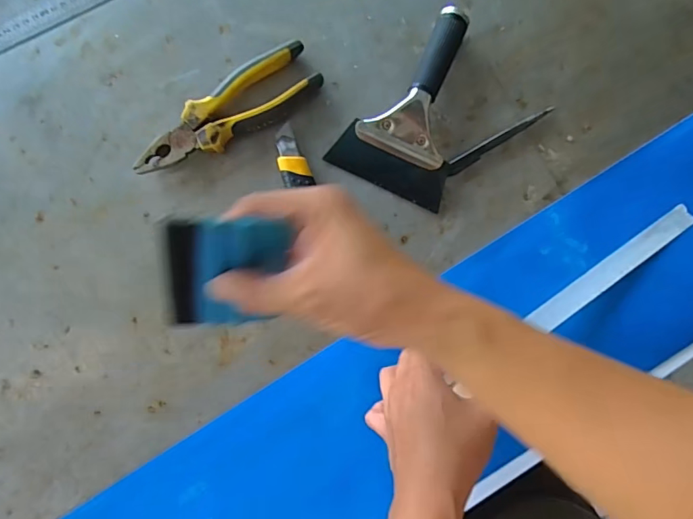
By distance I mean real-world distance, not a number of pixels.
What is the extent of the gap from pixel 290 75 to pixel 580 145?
0.299 metres

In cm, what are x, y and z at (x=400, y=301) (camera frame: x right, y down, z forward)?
(2.9, 2.3, 25.6)

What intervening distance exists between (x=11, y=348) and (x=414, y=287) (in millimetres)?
426

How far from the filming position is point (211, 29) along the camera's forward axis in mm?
464

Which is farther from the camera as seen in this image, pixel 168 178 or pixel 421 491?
pixel 168 178

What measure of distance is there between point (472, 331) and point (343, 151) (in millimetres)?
265

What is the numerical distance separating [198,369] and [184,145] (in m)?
0.218

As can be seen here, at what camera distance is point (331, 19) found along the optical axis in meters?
0.469

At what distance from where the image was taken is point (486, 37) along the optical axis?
477 millimetres

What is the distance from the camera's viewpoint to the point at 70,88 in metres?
0.461

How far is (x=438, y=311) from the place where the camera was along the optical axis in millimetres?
258

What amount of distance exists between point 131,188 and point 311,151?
178 millimetres

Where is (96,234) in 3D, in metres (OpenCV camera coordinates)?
(-0.241, -0.024, 0.464)

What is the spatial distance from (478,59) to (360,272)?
324 mm

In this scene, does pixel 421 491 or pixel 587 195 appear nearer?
pixel 421 491

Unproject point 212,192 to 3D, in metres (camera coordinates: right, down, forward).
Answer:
(-0.131, -0.066, 0.472)

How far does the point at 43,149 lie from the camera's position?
18.14 inches

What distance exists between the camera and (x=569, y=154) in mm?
485

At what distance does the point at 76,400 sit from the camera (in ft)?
1.549

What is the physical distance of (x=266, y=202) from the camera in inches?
10.85
